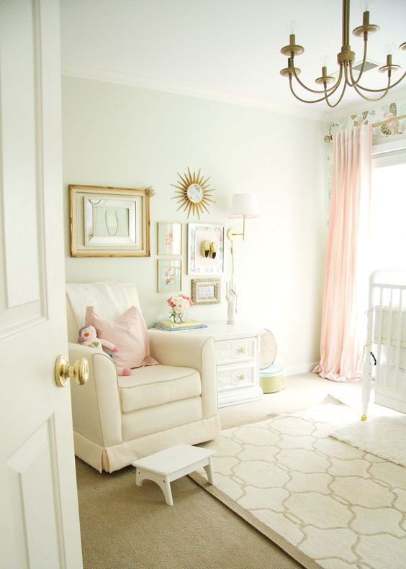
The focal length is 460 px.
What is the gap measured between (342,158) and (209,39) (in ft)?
6.29

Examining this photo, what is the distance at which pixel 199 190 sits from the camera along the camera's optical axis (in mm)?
3840

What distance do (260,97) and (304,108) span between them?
55 cm

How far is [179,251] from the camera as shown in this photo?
3799 millimetres

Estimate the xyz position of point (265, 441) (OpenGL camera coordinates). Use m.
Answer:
(0.40, -0.99, -2.87)

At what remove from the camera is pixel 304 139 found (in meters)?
4.43

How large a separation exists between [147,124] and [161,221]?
758 mm

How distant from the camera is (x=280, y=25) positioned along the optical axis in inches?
105

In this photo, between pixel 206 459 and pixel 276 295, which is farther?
pixel 276 295

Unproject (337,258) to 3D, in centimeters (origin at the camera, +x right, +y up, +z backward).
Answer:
(128, 25, -435)

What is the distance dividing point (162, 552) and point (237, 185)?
299cm

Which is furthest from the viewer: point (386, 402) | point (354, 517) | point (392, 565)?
point (386, 402)

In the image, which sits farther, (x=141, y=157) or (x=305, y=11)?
(x=141, y=157)

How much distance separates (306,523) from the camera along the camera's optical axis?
6.57ft

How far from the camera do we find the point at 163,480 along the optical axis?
214 centimetres

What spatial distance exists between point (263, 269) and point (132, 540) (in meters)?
2.81

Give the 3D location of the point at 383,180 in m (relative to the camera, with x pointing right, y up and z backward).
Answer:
(1.62, 0.94, -4.11)

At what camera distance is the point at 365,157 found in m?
4.07

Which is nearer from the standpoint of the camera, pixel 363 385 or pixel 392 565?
pixel 392 565

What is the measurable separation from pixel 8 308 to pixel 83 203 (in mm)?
2703

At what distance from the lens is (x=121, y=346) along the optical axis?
284 cm

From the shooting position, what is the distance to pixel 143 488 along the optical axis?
7.66 ft

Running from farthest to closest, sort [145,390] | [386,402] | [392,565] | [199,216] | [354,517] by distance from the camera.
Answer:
[199,216] → [386,402] → [145,390] → [354,517] → [392,565]
